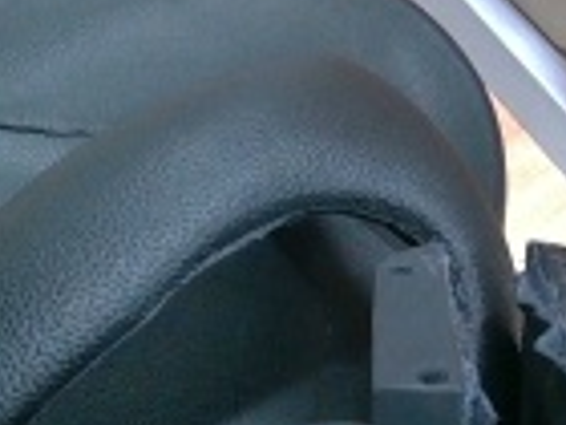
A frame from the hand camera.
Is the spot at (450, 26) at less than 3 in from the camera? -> no
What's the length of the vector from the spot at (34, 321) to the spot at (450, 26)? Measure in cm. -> ~15.2 cm
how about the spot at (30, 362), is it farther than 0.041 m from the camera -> yes
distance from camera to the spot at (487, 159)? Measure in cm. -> ~18.4 cm
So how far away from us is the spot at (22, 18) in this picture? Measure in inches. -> ~6.6 in
